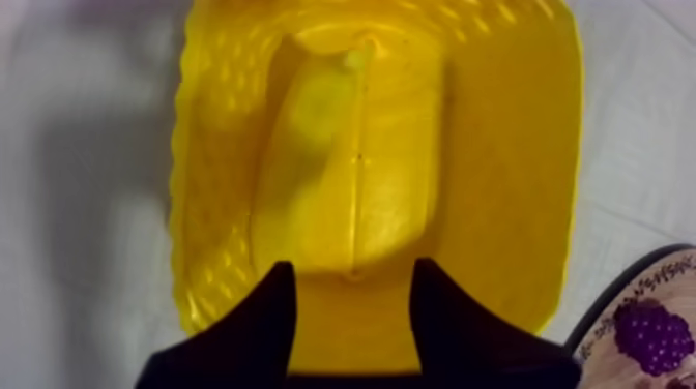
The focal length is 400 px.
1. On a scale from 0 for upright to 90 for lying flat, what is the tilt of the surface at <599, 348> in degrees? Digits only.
81
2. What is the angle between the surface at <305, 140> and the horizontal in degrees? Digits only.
12
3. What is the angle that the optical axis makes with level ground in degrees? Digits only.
82
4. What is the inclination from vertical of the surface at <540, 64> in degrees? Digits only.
11
